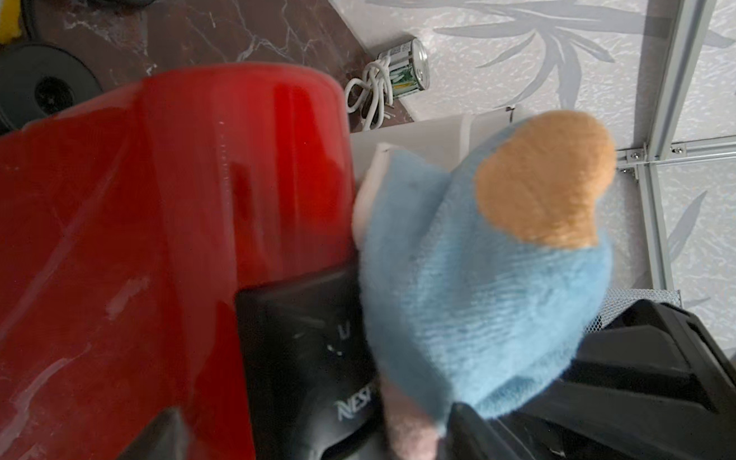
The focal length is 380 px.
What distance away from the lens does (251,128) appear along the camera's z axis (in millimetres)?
92

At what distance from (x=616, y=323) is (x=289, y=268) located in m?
0.16

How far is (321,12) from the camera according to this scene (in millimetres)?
462

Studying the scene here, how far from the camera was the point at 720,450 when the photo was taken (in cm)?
13.3

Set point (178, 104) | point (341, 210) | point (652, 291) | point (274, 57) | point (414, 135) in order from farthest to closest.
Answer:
point (652, 291) → point (274, 57) → point (414, 135) → point (341, 210) → point (178, 104)

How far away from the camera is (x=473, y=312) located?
0.321ft

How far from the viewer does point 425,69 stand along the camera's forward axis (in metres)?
0.62

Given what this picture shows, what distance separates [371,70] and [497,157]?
0.46m

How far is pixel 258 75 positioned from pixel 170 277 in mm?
55

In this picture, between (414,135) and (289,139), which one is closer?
(289,139)

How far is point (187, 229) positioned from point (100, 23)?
229 millimetres

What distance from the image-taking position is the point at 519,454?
0.502 feet

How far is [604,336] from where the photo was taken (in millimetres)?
163

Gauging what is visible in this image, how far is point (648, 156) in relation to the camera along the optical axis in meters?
0.82

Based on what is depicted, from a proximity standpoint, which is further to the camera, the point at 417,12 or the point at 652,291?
the point at 652,291

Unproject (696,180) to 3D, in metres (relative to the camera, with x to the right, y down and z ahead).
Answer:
(0.627, -0.094, 0.826)

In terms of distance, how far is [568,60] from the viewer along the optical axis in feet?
2.10

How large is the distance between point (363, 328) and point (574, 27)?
62.7 cm

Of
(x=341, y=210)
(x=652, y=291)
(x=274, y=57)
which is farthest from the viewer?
(x=652, y=291)

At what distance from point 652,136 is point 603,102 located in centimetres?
10.8

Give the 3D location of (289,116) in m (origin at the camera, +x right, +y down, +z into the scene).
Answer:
(-0.021, -0.029, 0.098)

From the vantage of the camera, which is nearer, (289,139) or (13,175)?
(289,139)

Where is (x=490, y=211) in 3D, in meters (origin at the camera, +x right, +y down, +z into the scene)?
(0.031, -0.005, 0.104)
